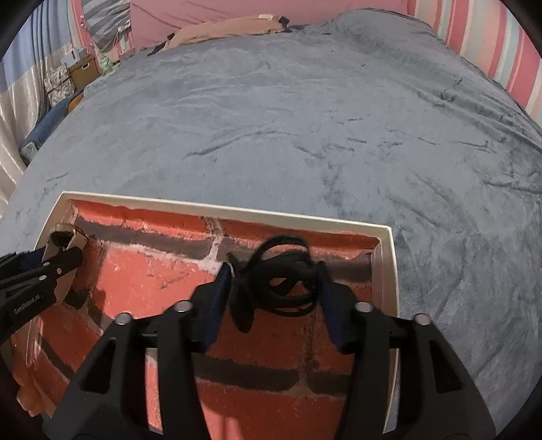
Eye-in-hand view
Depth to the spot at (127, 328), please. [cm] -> Looks like 5.5 cm.
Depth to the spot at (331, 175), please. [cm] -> Looks like 19.1 cm.
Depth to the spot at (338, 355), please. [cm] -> Looks like 10.6 cm.
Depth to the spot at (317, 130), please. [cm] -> Looks like 23.3 cm.
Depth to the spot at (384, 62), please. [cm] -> Looks like 45.9 cm.
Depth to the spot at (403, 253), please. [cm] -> Looks like 14.5 cm.
